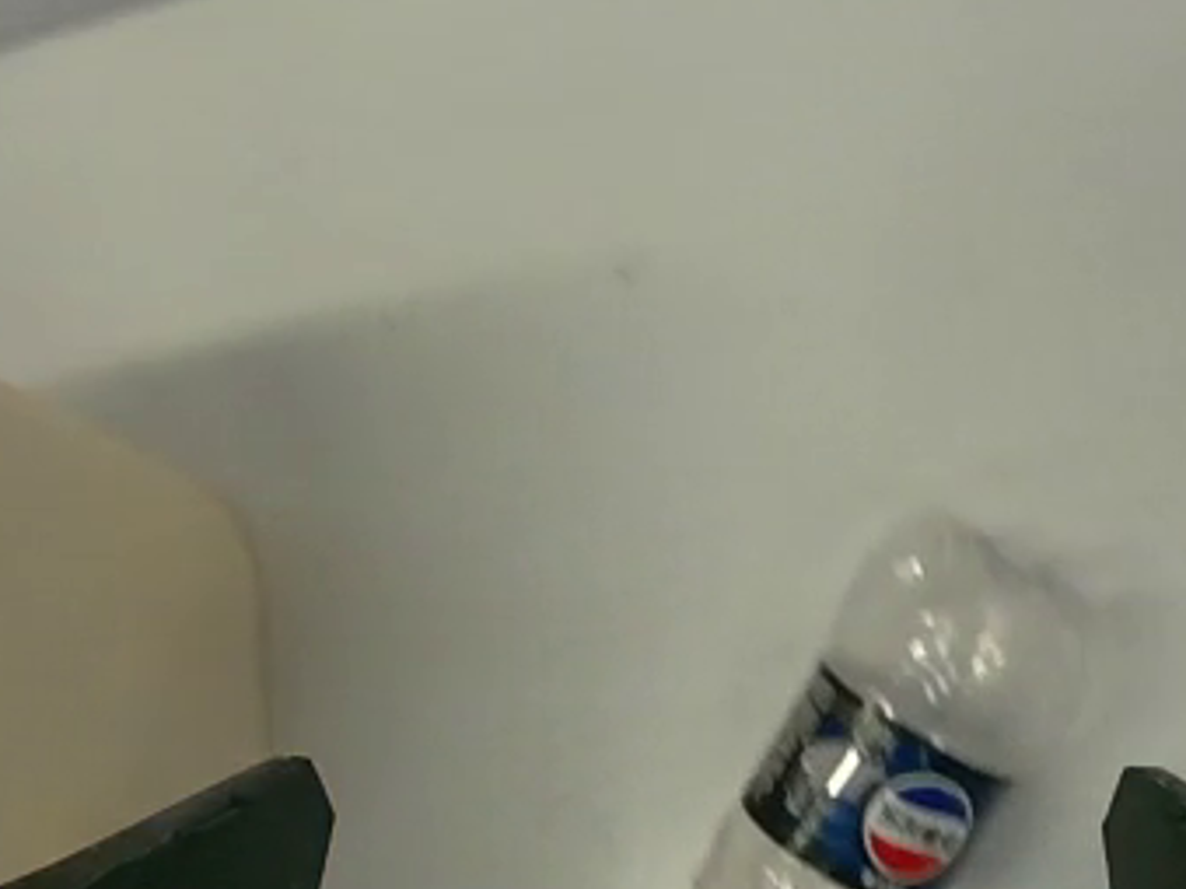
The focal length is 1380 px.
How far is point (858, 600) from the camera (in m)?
0.331
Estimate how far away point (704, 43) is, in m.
0.427
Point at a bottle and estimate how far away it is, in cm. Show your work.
Position in the image: (946, 687)
Edge pixels: (759, 764), (948, 877)
Size in pixels = √((948 - 759)² + (877 - 764)²) = 220 px
True size ≈ 5.2 cm
Depth = focal length · true size / size in pixels = 1380 · 5.2 / 220 = 32.6 cm
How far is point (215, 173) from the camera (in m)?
0.470
